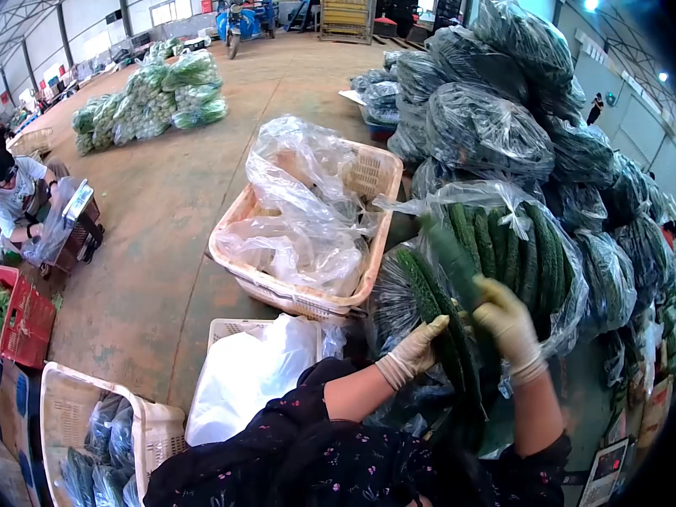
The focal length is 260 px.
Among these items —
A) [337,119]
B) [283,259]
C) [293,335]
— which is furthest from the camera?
[337,119]

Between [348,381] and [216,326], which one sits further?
[216,326]

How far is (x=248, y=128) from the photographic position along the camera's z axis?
64.26 inches

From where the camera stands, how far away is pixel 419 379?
0.626 m

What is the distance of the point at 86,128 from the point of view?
128.5 cm

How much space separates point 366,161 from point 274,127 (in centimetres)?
40.2

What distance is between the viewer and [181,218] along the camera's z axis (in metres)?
1.139

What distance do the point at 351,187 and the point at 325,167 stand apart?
8.98 inches

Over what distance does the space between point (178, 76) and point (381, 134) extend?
154.0 cm

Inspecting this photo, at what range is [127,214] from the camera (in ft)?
3.566

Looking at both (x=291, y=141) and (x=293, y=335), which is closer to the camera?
(x=293, y=335)

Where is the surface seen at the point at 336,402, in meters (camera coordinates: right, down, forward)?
(0.002, 0.223, 0.341)

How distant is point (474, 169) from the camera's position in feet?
2.459

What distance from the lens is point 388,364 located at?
38.0cm

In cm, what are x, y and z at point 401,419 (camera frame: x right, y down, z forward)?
(21.8, 53.4, 69.3)

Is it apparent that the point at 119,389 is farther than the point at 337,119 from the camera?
No

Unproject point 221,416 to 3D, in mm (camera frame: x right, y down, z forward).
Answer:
(-311, 461, 561)

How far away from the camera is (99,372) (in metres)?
0.627

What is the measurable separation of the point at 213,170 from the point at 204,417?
49.94 inches

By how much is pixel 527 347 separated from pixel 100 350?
4.457ft

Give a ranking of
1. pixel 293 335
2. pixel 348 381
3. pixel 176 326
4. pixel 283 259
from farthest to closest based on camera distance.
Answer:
pixel 176 326 → pixel 293 335 → pixel 283 259 → pixel 348 381

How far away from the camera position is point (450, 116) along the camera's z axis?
643mm

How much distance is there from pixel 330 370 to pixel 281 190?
0.527m
